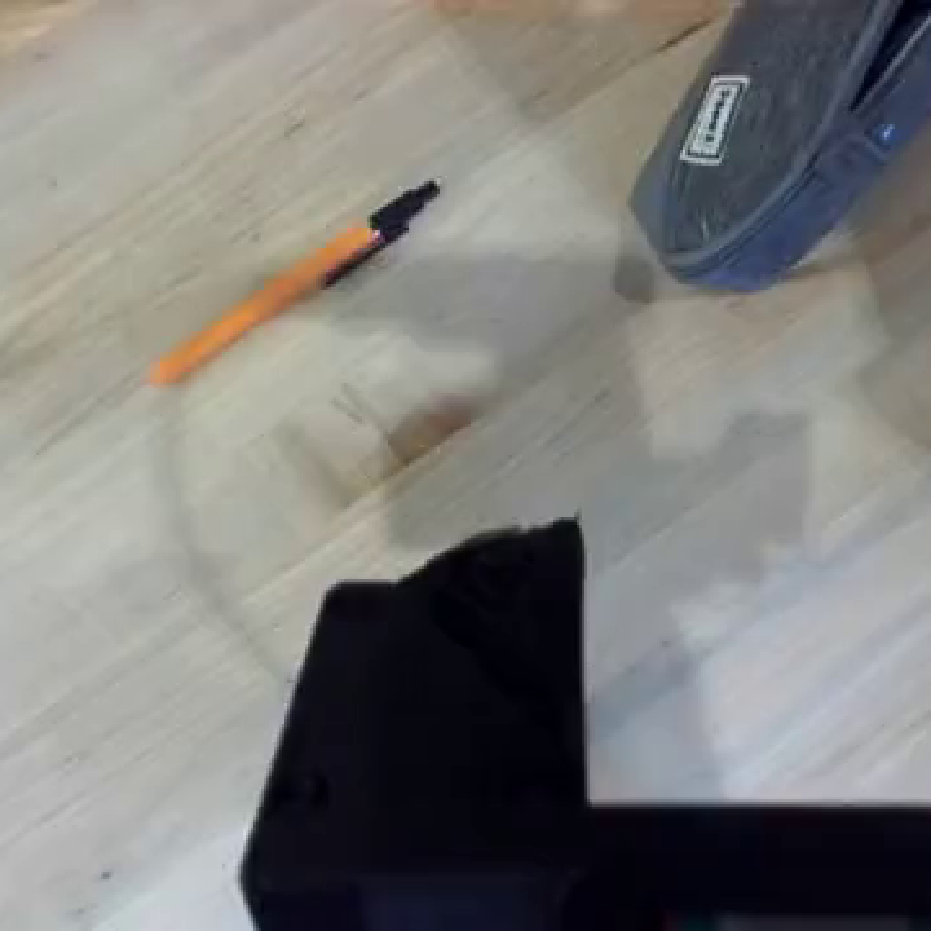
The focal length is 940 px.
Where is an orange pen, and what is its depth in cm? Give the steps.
Location: (316, 272)
Edges: (150, 380), (438, 192)
Apparent size = √((438 − 150)² + (380 − 192)²) = 344 px
Physical size ≈ 14.8 cm
Depth = focal length × physical size / apparent size = 940 × 14.8 / 344 = 40.4 cm
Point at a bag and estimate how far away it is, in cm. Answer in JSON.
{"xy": [828, 78], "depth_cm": 34.5}
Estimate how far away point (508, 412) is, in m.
0.43
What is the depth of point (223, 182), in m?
0.40
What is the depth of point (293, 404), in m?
0.41
